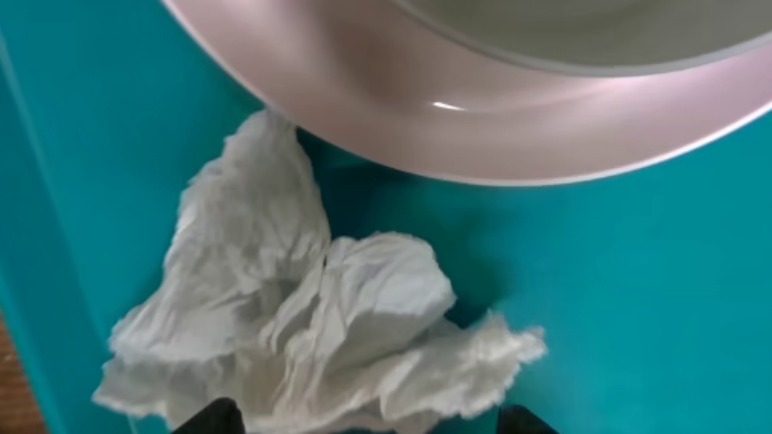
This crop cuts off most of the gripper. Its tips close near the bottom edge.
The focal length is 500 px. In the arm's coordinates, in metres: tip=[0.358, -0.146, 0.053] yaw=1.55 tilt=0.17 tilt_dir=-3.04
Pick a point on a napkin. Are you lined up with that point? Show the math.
Napkin: pixel (289, 323)
Spot straight below the gripper: (371, 341)
Offset right in the image ~ -0.021 m
Offset up in the image ~ 0.005 m
Image right, in the arm's axes = (cos(yaw), sin(yaw)) = (cos(1.55), sin(1.55)) = (0.021, 1.000)
Image up, in the arm's axes = (-sin(yaw), cos(yaw)) = (-1.000, 0.021)
Move = offset right * image right + offset up * image up = -0.021 * (0.021, 1.000) + 0.005 * (-1.000, 0.021) = (-0.005, -0.021) m
Goal = tip + move = (0.358, -0.146) + (-0.005, -0.021) = (0.353, -0.167) m
Distance to move = sqrt((-0.005)**2 + (-0.021)**2) = 0.022 m
Lined up (within 0.02 m)? 0.022 >= 0.02, so no
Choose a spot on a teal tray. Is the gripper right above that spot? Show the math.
Teal tray: pixel (677, 263)
Spot straight below the gripper: (371, 341)
Offset right in the image ~ 0.087 m
Offset up in the image ~ 0.016 m
Image right, in the arm's axes = (cos(yaw), sin(yaw)) = (cos(1.55), sin(1.55)) = (0.021, 1.000)
Image up, in the arm's axes = (-sin(yaw), cos(yaw)) = (-1.000, 0.021)
Move = offset right * image right + offset up * image up = 0.087 * (0.021, 1.000) + 0.016 * (-1.000, 0.021) = (-0.014, 0.087) m
Goal = tip + move = (0.358, -0.146) + (-0.014, 0.087) = (0.344, -0.059) m
Distance to move = sqrt((-0.014)**2 + 0.087**2) = 0.088 m
Lined up (within 0.02 m)? 0.088 >= 0.02, so no
